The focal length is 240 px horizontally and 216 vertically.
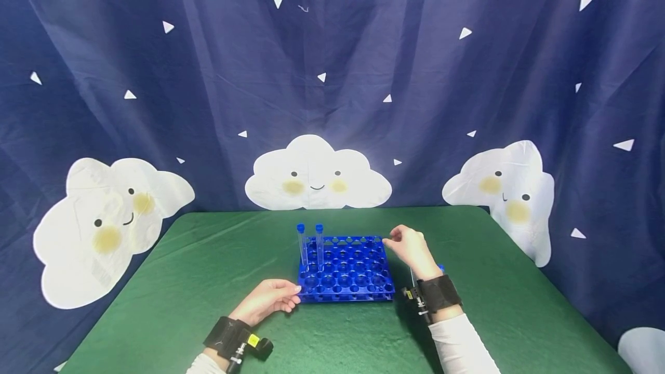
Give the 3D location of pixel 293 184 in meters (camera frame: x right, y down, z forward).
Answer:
(-0.125, -0.007, 0.757)

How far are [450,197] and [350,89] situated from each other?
50.0cm

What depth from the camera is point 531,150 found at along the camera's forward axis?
627 millimetres

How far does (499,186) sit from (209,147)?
866 mm

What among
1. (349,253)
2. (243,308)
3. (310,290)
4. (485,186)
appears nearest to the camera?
(243,308)

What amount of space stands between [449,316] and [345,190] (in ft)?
1.516

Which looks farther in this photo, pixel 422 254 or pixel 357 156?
pixel 357 156

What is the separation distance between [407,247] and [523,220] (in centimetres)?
41.7

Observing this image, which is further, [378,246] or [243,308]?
[378,246]

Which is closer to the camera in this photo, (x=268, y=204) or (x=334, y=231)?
(x=334, y=231)

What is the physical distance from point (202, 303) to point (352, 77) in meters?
0.666

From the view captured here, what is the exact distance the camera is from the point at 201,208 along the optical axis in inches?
31.56

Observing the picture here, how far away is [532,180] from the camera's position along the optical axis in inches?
24.56

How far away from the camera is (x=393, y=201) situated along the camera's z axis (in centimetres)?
80.9

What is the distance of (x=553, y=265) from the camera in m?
0.553

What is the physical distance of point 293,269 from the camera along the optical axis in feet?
1.986

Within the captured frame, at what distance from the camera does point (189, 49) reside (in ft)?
1.723

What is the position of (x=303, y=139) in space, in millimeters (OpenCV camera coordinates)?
(-85, -145, 680)

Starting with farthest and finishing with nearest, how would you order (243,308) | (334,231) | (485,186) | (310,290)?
1. (485,186)
2. (334,231)
3. (310,290)
4. (243,308)

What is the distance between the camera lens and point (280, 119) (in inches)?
25.14

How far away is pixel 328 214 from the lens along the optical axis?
79.4 centimetres

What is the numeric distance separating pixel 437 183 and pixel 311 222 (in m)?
0.420

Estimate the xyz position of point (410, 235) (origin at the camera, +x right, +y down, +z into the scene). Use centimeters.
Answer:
(15.6, 10.9, 49.4)
